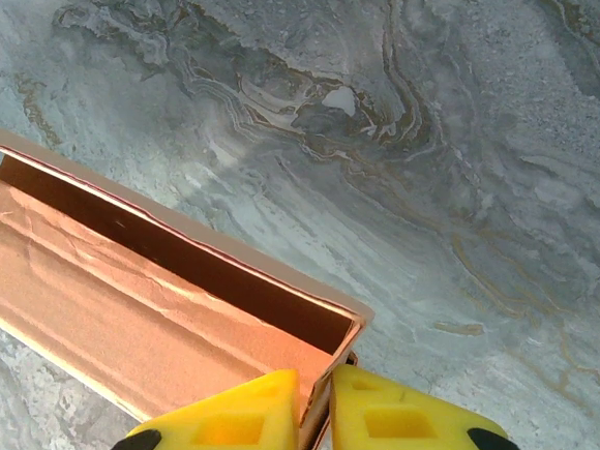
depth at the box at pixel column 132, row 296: 12.0 cm
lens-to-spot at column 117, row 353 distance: 11.5 cm
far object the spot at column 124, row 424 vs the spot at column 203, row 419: the spot at column 124, row 424
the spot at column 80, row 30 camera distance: 29.5 cm
